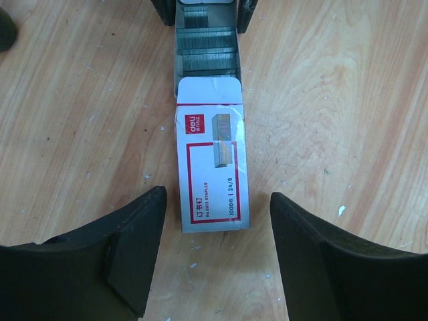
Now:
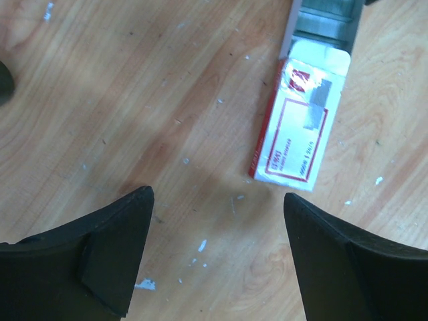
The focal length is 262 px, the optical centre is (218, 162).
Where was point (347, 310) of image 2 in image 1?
on the gripper
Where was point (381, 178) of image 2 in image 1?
[343, 207]
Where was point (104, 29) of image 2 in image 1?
[23, 142]
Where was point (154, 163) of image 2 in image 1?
hidden
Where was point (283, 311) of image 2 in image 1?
out of view
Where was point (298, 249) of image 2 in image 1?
on the gripper
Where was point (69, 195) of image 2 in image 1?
hidden
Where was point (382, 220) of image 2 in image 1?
hidden
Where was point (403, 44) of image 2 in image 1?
[320, 68]
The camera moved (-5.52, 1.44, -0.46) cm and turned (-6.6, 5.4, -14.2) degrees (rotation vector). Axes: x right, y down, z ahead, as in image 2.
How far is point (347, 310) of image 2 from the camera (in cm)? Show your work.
Same point in image 1: it moves with the camera, so can't triangulate
Depth by eye ≈ 7.5 cm
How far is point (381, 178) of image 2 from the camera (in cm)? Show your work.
Same point in image 1: (343, 207)
Lens distortion: small
Without the rotation = (343, 207) rotated by (6.6, -5.4, 14.2) degrees = (302, 200)
Disparity in x = 302 - 381 = -79 px
Pixels from centre = 302 - 218 = 84 px
Depth = (focal length * move right - pixels from centre * move ahead) / disparity = (262 * (-5.52) - 84 * (-0.46)) / (-79) = (-1446.24 - (-38.64)) / (-79) = -1407.6 / (-79) = 17.8 cm
